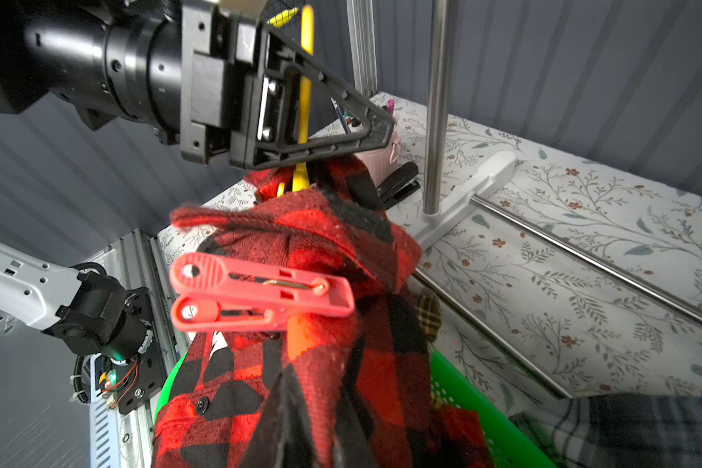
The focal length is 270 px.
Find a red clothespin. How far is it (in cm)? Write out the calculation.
Pixel: (225, 287)
Opposite edges: (177, 291), (352, 292)
Size in the image = sqrt((352 - 177)**2 + (292 - 291)**2) = 175 px
Real size ~ 5.5 cm
Distance from the camera = focal length * real size / size in the image = 270 * 5.5 / 175 = 8.5 cm
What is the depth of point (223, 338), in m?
0.26
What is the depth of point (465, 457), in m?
0.20
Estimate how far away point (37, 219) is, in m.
0.57
